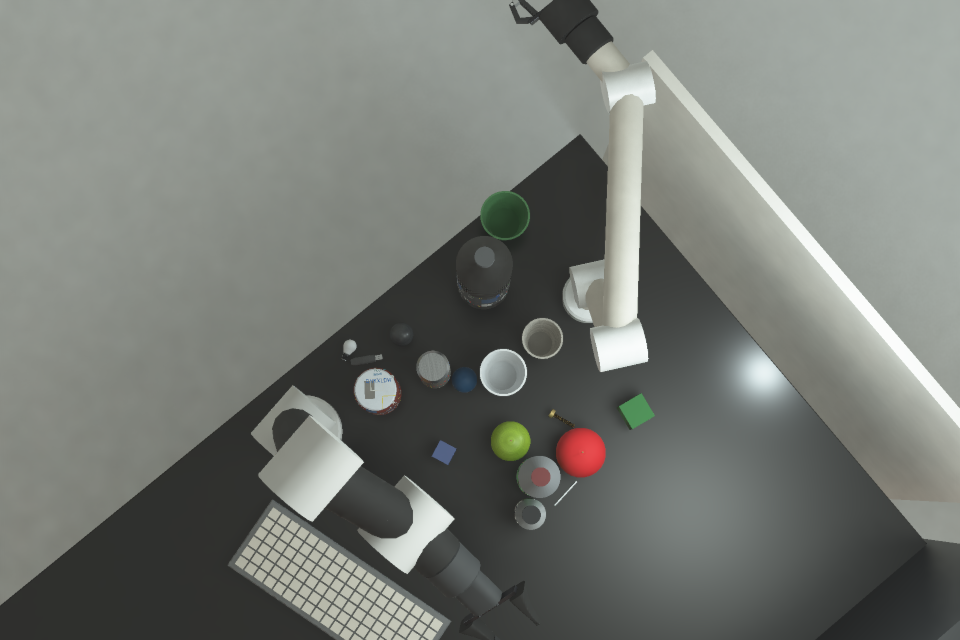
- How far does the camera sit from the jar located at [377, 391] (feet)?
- I'd say 7.9 feet.
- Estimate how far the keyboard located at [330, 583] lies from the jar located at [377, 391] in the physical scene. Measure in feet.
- Straight line: 1.1 feet.
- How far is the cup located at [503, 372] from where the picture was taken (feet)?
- The cup located at [503, 372] sits about 8.2 feet away.
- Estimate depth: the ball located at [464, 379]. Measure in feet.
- 8.1 feet, roughly.
